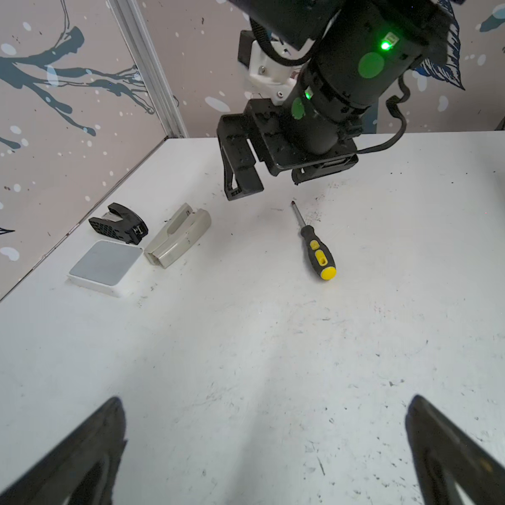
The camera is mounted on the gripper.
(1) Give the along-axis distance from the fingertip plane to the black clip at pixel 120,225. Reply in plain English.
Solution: In the gripper's forward direction, the gap from the tips to the black clip at pixel 120,225 measures 35.3 centimetres.
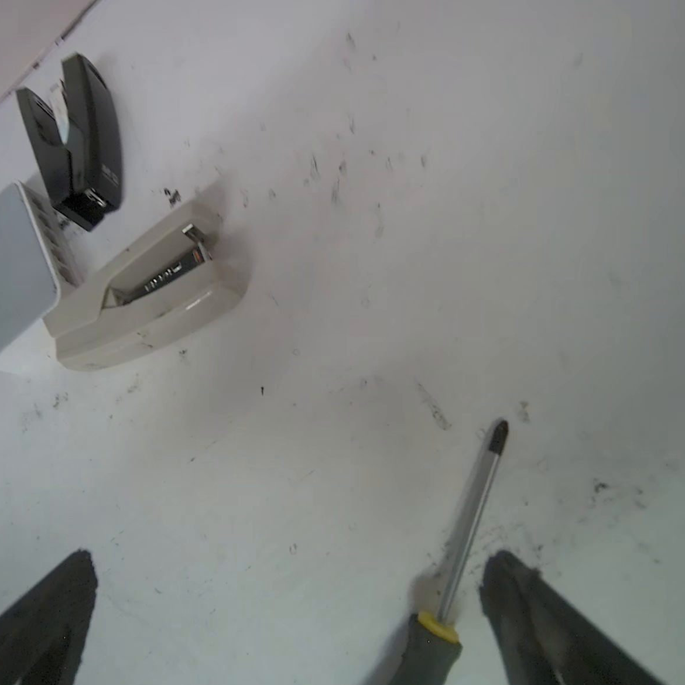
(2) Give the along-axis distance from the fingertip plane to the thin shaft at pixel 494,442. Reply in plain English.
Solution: In the gripper's forward direction, the gap from the tips to the thin shaft at pixel 494,442 measures 6.4 centimetres.
